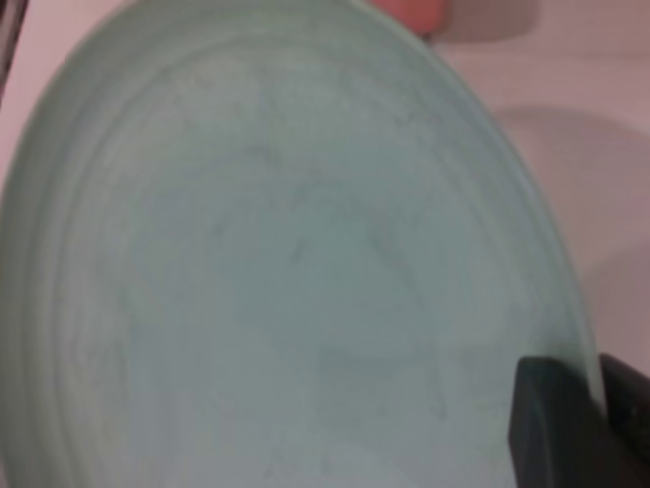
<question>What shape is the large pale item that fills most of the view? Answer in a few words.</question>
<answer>Round or oval</answer>
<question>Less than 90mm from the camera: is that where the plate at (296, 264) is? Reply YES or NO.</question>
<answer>NO</answer>
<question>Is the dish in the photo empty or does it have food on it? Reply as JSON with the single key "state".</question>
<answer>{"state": "empty"}</answer>
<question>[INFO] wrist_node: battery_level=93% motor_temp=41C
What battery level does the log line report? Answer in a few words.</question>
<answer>93%</answer>
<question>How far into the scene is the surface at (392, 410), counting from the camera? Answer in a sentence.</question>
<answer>I'd estimate 147mm.</answer>
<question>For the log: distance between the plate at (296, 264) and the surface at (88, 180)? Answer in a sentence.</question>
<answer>It comes to 83mm.</answer>
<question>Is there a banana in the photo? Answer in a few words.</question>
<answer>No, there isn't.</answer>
